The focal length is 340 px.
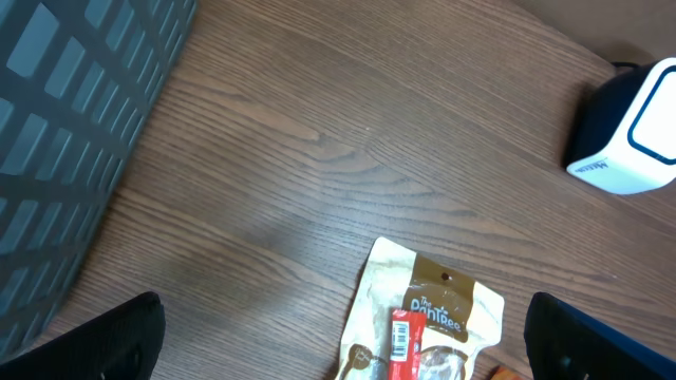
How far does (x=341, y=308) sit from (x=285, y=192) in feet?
0.40

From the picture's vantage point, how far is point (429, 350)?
1.013 ft

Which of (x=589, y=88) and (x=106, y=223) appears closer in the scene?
(x=106, y=223)

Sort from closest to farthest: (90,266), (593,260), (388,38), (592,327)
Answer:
(592,327), (90,266), (388,38), (593,260)

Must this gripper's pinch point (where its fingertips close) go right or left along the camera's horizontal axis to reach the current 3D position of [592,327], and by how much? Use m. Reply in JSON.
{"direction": "right", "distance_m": 0.052}

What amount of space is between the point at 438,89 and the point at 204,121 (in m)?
0.24

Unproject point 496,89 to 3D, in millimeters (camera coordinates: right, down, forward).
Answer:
(179, -116, 388)

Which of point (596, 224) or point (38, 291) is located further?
point (596, 224)

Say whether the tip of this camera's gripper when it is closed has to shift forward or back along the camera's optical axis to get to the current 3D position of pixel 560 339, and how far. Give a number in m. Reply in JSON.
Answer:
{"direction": "back", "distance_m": 0.018}

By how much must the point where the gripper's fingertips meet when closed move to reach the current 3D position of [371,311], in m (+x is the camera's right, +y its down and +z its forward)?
(0.031, 0.079, 0.223)

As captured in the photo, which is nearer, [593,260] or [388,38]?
[388,38]

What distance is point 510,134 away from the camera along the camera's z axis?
1.265ft

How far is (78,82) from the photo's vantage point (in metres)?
0.18

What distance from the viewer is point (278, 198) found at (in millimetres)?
323

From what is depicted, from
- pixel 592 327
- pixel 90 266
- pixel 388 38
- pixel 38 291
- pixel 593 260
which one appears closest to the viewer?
pixel 592 327

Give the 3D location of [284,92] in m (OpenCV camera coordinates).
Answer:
(-0.053, -0.096, 0.334)

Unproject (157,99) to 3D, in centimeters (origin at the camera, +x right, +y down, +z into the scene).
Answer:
(-16.3, -8.2, 30.7)

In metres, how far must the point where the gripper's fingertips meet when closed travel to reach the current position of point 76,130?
0.19

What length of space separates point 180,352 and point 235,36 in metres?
0.29

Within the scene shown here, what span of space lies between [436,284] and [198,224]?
0.754ft

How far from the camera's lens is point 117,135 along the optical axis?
24.7 cm

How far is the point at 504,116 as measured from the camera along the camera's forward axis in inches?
15.20

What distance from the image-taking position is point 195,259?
0.30 m

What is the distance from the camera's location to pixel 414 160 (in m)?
0.36

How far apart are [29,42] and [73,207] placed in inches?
4.83

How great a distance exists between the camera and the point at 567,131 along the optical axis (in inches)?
15.90

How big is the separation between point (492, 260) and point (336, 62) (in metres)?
0.26
